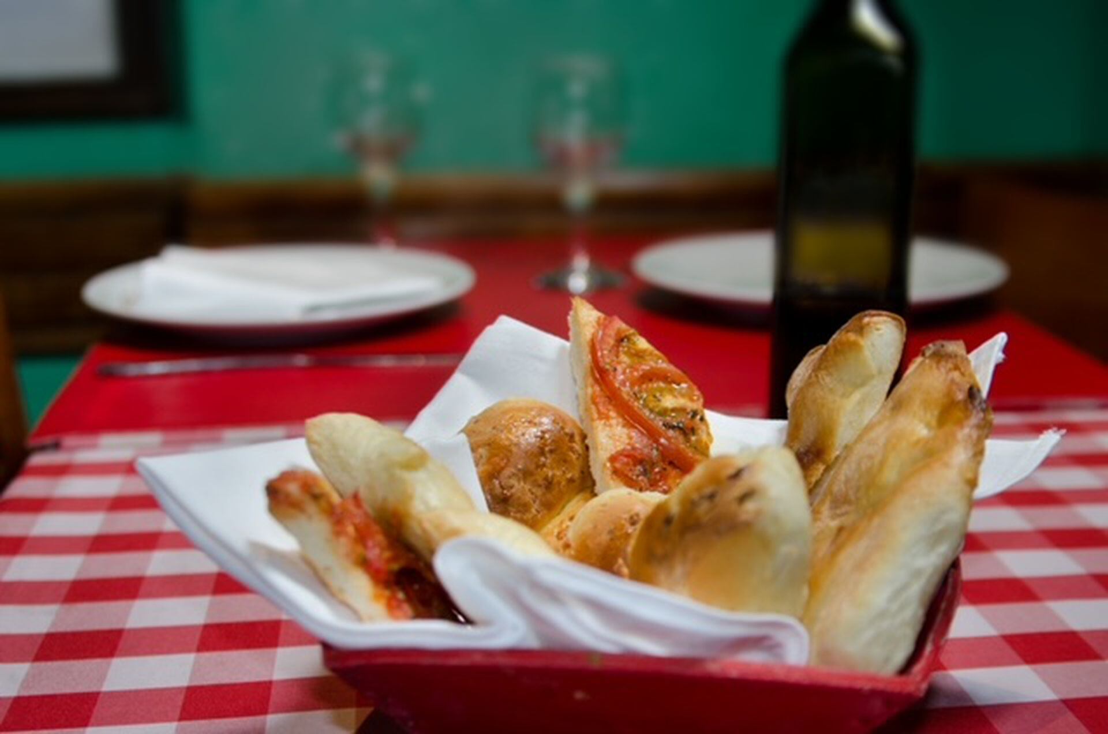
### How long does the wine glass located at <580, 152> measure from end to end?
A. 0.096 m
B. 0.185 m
B. 0.185 m

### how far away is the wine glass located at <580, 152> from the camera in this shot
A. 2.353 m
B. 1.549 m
B. 1.549 m

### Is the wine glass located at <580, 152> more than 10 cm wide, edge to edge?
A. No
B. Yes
A. No

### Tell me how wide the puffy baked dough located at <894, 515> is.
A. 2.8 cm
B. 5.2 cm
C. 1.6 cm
B. 5.2 cm

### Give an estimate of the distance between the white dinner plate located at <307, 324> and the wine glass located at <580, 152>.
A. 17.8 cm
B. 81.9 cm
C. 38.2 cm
C. 38.2 cm

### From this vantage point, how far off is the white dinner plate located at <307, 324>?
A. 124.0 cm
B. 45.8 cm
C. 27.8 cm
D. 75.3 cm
A. 124.0 cm

